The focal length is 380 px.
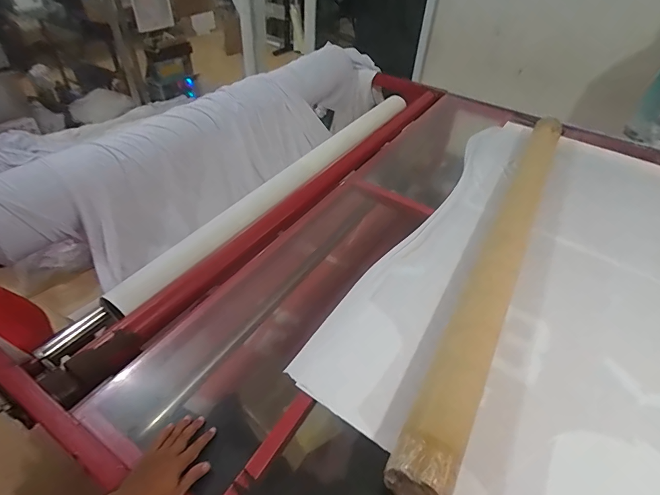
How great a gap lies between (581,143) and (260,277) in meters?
1.668

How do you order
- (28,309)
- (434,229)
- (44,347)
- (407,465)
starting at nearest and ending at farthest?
(407,465) → (44,347) → (434,229) → (28,309)

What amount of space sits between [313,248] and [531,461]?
2.967ft

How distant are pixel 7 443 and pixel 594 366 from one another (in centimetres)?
209.3

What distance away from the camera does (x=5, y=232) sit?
42.95 inches

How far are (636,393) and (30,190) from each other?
164.2cm

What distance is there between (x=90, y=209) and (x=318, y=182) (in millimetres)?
750

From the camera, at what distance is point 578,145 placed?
68.54 inches

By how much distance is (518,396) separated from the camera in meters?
0.785

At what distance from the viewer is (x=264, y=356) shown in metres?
1.252

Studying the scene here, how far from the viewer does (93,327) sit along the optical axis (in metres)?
0.976

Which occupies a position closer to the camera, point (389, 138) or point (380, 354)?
point (380, 354)

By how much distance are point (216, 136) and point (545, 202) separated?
1.249m

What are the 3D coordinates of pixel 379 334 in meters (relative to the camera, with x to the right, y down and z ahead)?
(0.131, 0.227, 0.982)

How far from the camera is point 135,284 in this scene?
1.019 metres

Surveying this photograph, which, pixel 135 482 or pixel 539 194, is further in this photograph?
pixel 539 194

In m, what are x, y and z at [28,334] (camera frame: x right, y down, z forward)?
(-1.026, 0.297, 1.304)

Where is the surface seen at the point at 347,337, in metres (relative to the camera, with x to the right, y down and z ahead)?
(0.047, 0.235, 0.981)

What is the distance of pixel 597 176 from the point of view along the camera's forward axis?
1527 millimetres

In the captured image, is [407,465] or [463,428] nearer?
[407,465]

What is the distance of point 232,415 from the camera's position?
1019 mm

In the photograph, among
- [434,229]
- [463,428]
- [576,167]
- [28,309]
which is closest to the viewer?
[463,428]

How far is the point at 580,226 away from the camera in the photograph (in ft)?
4.050
